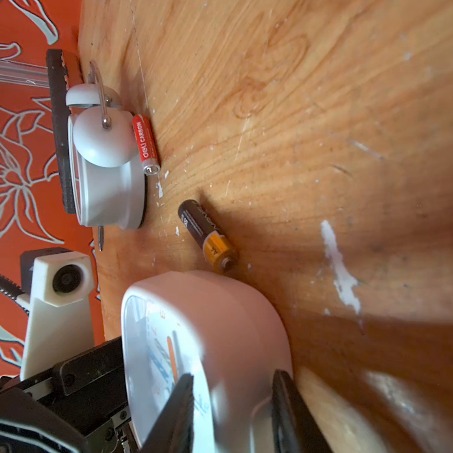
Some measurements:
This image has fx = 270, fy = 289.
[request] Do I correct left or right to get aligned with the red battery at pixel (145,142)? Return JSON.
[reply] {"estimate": "left"}
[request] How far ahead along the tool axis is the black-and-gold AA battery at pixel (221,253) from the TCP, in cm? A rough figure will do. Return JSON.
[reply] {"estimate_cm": 5}
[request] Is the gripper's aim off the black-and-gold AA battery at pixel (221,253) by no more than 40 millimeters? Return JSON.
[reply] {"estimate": true}
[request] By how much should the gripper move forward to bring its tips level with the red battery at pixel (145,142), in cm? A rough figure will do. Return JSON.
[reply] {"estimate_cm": 16}
